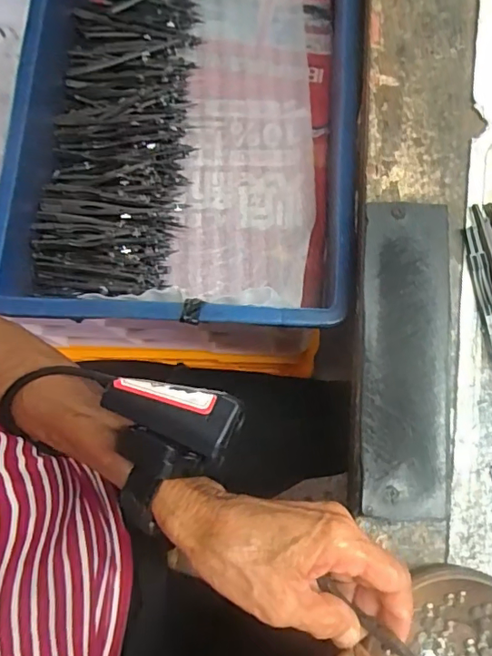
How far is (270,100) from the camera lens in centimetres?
49.7

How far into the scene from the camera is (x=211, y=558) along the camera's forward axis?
0.243 metres

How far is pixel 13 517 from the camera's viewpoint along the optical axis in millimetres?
296

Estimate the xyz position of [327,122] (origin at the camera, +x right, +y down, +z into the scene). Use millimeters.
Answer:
(81, -202, 490)

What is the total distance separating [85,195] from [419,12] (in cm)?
31.1

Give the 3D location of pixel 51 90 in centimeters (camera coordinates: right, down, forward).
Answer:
(-17.2, -21.4, 48.3)

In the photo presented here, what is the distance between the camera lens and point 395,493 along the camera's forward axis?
31.4 centimetres

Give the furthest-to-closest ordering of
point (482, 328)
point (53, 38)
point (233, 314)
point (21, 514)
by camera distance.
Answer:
point (53, 38) > point (233, 314) > point (482, 328) > point (21, 514)

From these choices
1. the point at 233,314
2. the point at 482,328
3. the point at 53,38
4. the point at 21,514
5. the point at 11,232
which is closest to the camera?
the point at 21,514

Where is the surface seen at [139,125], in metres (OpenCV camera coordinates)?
(-0.092, -0.180, 0.465)

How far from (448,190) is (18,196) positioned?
35.1cm

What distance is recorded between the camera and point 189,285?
0.466 metres

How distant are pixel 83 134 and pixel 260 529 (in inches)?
15.07

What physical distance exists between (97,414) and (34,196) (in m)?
0.243

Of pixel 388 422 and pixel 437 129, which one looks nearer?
pixel 388 422

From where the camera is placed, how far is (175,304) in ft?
1.311

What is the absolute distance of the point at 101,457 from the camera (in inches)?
11.36

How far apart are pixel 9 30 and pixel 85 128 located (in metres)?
0.208

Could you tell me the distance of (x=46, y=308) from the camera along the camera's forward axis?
0.407 m

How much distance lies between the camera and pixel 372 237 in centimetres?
34.8

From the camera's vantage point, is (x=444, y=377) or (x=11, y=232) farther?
(x=11, y=232)

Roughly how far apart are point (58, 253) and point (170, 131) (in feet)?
0.477

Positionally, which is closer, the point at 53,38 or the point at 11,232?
the point at 11,232
